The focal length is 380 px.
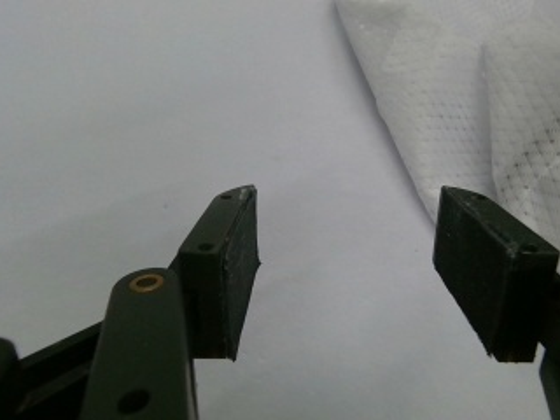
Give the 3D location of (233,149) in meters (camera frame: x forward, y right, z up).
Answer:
(0.187, -0.022, 0.029)

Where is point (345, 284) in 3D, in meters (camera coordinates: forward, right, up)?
(0.168, 0.030, -0.033)

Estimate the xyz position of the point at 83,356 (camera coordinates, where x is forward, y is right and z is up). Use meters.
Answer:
(0.071, -0.035, -0.026)

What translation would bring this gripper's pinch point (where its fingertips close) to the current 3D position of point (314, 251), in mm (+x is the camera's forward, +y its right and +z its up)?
(62, -3, -17)

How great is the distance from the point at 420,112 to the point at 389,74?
0.032m

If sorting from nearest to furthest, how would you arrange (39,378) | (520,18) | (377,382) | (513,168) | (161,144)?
(39,378)
(377,382)
(161,144)
(513,168)
(520,18)

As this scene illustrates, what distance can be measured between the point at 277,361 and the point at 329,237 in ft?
0.194

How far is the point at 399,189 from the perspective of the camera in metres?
0.196

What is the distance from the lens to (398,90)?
0.745 feet

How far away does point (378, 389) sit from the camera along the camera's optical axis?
5.93 inches

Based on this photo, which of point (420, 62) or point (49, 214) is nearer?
point (49, 214)

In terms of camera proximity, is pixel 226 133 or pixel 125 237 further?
pixel 226 133

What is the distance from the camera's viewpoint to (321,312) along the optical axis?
0.526 ft

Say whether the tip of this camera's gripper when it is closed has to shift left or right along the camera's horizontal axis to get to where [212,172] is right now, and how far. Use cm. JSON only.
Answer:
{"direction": "left", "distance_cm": 5.0}

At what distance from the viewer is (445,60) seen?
9.86 inches

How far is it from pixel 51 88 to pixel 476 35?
0.278 m

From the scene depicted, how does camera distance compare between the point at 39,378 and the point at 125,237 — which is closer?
the point at 39,378

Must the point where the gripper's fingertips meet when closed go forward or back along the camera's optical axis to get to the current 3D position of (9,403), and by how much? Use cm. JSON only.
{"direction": "back", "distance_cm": 5.1}

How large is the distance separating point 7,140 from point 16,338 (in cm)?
8.3

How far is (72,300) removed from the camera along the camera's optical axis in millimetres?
146

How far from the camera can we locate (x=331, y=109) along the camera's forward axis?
0.210 m

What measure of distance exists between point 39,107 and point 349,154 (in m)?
0.146

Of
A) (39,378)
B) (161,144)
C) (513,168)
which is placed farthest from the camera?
(513,168)

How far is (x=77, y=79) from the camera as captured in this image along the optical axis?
0.186 meters

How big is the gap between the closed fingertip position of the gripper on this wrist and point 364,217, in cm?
7.8

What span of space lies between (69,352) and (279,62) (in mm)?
187

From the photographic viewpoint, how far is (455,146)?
21.7 cm
